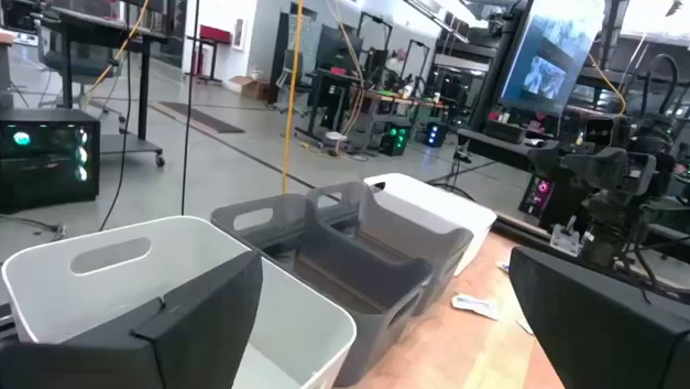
Question: So how far away from us is pixel (363, 71) in this picture in metres? A rough figure will do.
Answer: Roughly 3.8 metres from the viewpoint.

Question: How far off is pixel (427, 327) from whoever took this picture in metres? A rough figure will do.
Answer: I'd estimate 0.4 metres.

Question: Would you say pixel (57, 140) or pixel (250, 34) is farther from the camera?
Answer: My answer is pixel (250, 34).

Question: How far off is pixel (137, 162) from whoever took this picture in metres? A rough figure will do.
Answer: Close to 2.3 metres.

Question: What distance is pixel (374, 40) from the camera at in metres? A rough figure will do.
Answer: It's 4.4 metres away.

Question: Length of the straight line joining pixel (61, 256) and pixel (137, 162) in metres? A rough figure will do.
Answer: It comes to 2.4 metres.

